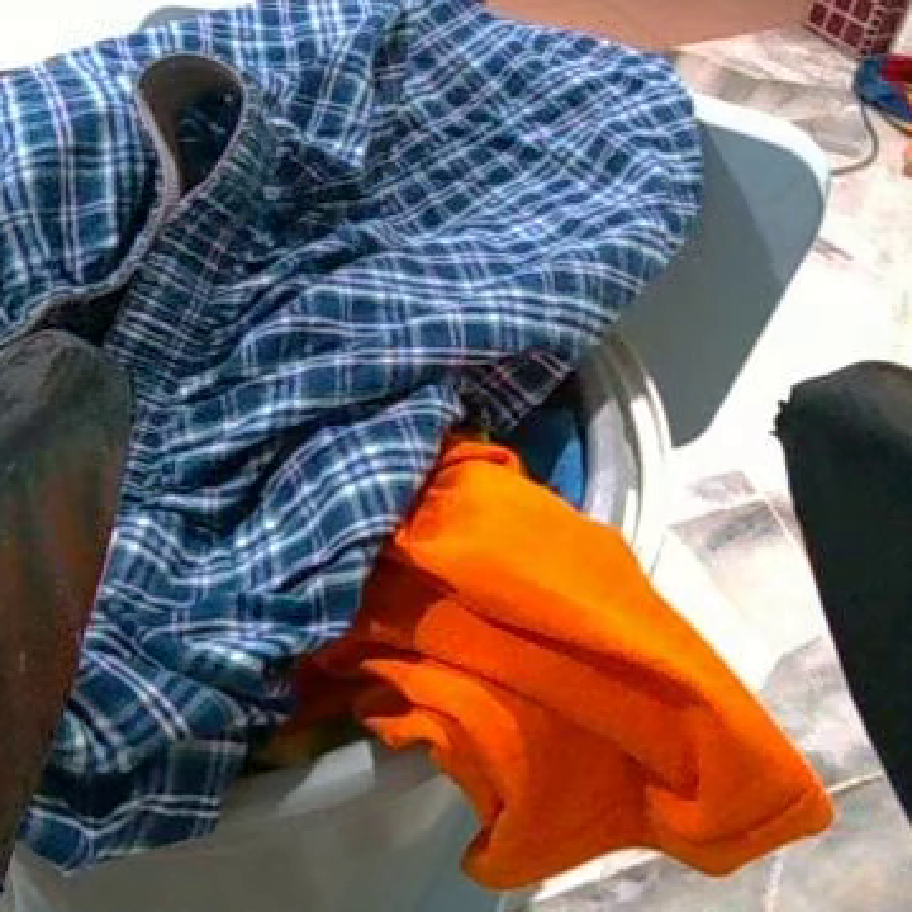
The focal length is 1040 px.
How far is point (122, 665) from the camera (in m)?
0.257
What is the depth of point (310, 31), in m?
0.513
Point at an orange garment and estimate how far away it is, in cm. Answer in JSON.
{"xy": [558, 690], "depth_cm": 29.5}
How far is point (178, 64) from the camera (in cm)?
35.9
